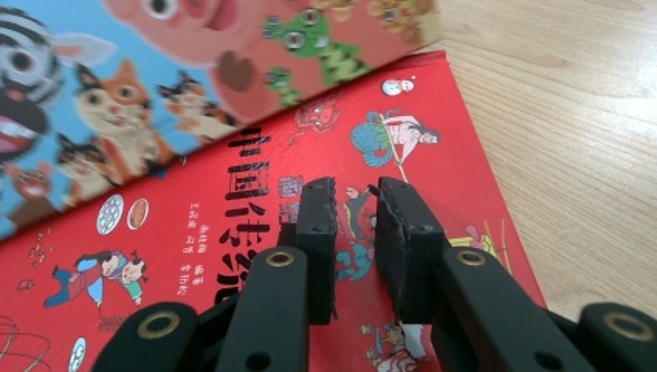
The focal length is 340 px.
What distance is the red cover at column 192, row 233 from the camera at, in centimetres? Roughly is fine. Somewhere near 12 cm.
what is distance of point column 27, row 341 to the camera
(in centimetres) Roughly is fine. 11 cm or so.
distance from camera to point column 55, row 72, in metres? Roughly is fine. About 0.12 m.
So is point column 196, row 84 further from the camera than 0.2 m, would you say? no
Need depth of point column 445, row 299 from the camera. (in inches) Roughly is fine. About 3 in.
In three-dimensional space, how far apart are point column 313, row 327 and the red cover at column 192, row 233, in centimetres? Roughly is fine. Close to 6 cm.
